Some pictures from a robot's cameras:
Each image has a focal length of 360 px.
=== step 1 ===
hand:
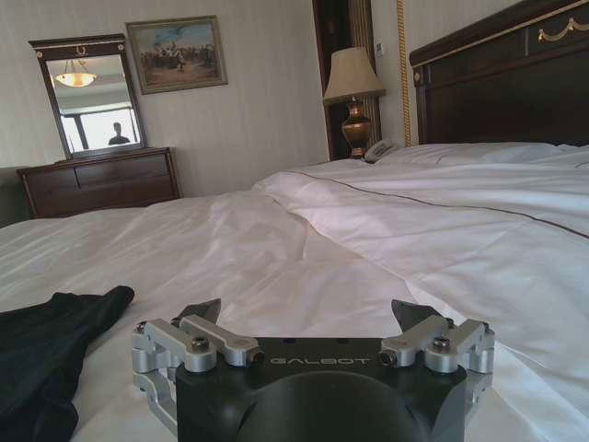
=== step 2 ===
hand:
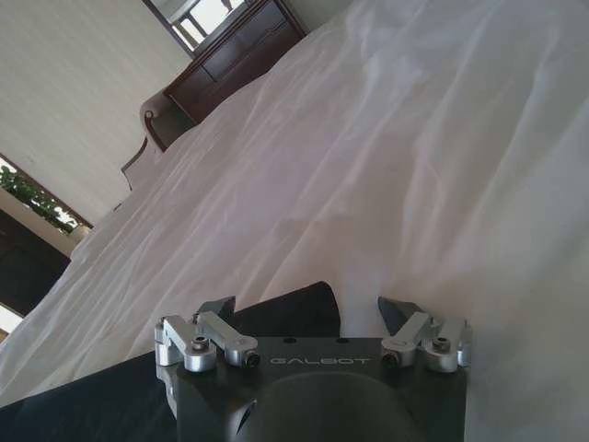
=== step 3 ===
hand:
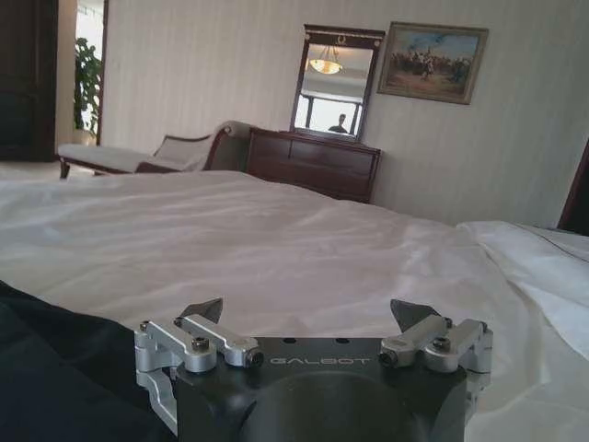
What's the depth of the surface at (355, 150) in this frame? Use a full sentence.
Judging by eye, the surface at (355, 150) is 9.8 feet from the camera.
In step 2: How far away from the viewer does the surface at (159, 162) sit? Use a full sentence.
The depth of the surface at (159, 162) is 4.2 feet.
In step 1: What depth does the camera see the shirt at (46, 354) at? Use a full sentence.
The camera sees the shirt at (46, 354) at a depth of 1.4 feet.
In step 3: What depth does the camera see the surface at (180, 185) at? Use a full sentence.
The surface at (180, 185) lies at roughly 3.8 feet from the camera.
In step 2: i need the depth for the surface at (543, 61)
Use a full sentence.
The surface at (543, 61) lies at roughly 0.7 feet from the camera.
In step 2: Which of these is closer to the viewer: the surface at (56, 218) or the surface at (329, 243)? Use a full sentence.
From the camera's viewpoint, the closer of the surface at (56, 218) and the surface at (329, 243) is the surface at (329, 243).
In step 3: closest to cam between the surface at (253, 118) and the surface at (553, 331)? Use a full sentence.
Between the surface at (253, 118) and the surface at (553, 331), the one more in the foreground is the surface at (553, 331).
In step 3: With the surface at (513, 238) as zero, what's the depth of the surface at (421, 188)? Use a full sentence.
The depth offset of the surface at (421, 188) relative to the surface at (513, 238) is 7.6 feet.
